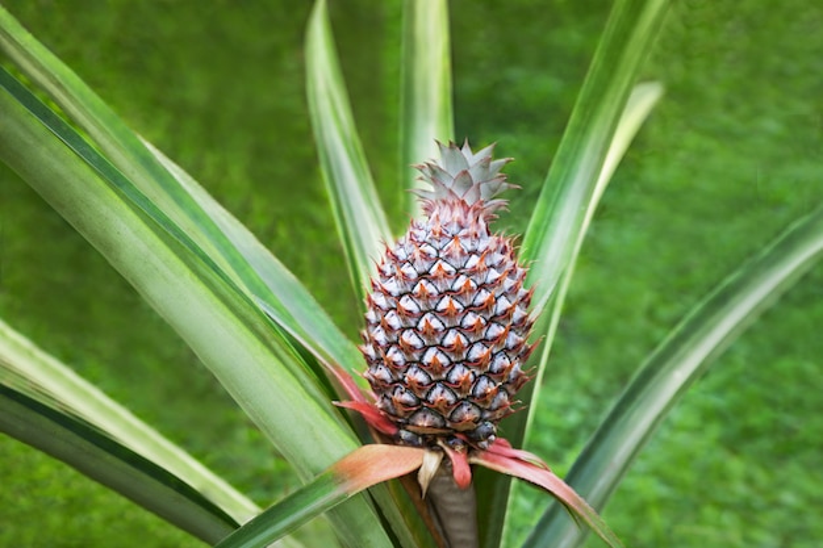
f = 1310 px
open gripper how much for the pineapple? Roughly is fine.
~0.09 meters
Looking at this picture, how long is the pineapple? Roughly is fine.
~0.16 meters
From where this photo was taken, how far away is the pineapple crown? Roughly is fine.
~0.73 meters
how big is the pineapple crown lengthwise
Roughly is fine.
~0.06 meters
